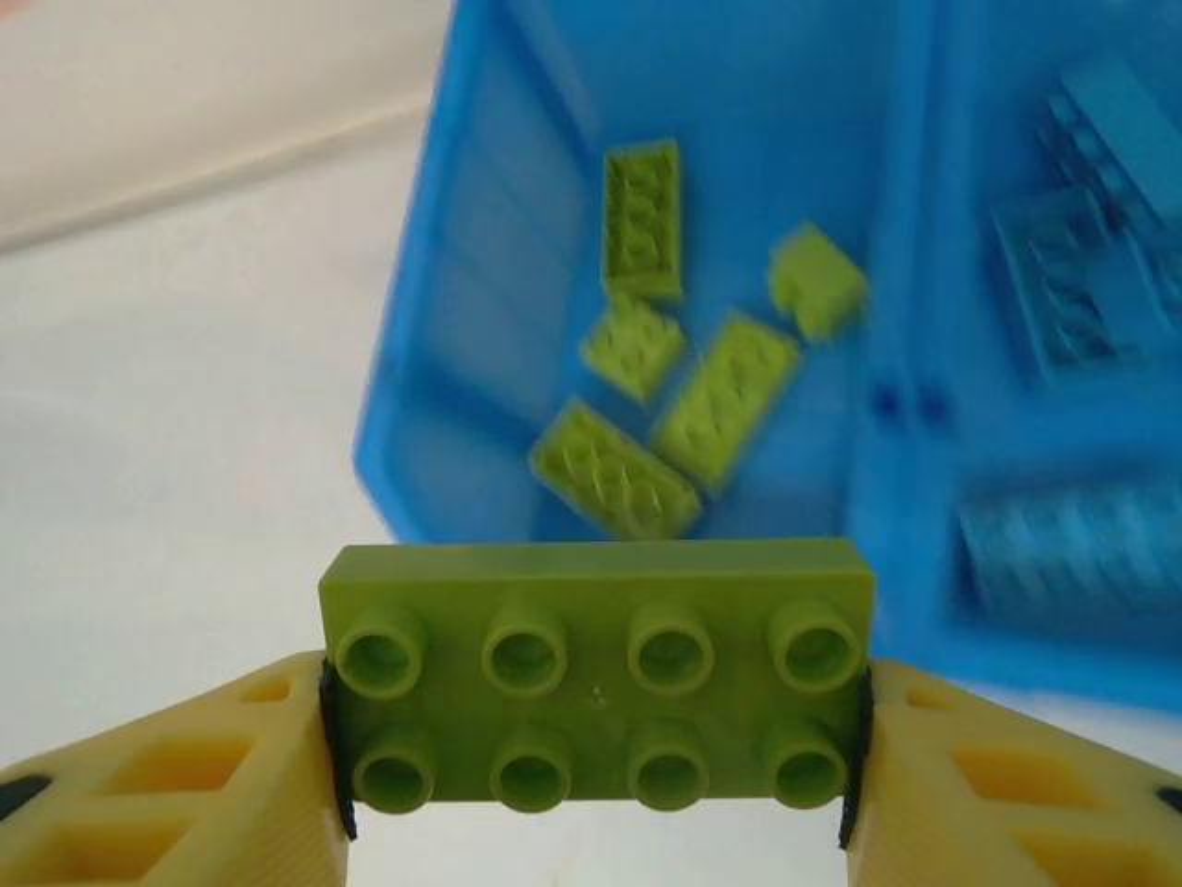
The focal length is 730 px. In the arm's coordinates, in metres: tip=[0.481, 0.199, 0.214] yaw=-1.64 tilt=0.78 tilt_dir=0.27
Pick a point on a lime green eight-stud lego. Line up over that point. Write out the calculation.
Lime green eight-stud lego: pixel (595, 675)
Spot straight below the gripper: (598, 703)
Error right in the image ≈ 0.004 m
Error up in the image ≈ 0.004 m
Image right, in the arm's axes = (cos(yaw), sin(yaw)) = (cos(-1.64), sin(-1.64)) = (-0.069, -0.998)
Image up, in the arm's axes = (-sin(yaw), cos(yaw)) = (0.998, -0.069)
Move = error right · image right + error up · image up = 0.004 · (-0.069, -0.998) + 0.004 · (0.998, -0.069) = (0.004, -0.004) m
Goal = tip + move = (0.481, 0.199) + (0.004, -0.004) = (0.485, 0.195) m
Length of the move = √(0.004² + (-0.004)²) = 0.006 m
Lined up already (within 0.02 m)? 0.006 < 0.02, so yes
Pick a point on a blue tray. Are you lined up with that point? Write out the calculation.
Blue tray: pixel (422, 379)
Spot straight below the gripper: (598, 703)
Error right in the image ≈ -0.087 m
Error up in the image ≈ 0.085 m
Image right, in the arm's axes = (cos(yaw), sin(yaw)) = (cos(-1.64), sin(-1.64)) = (-0.069, -0.998)
Image up, in the arm's axes = (-sin(yaw), cos(yaw)) = (0.998, -0.069)
Move = error right · image right + error up · image up = -0.087 · (-0.069, -0.998) + 0.085 · (0.998, -0.069) = (0.091, 0.081) m
Goal = tip + move = (0.481, 0.199) + (0.091, 0.081) = (0.572, 0.280) m
Length of the move = √(0.091² + 0.081²) = 0.122 m
Lined up (within 0.02 m)? 0.122 ≥ 0.02, so no
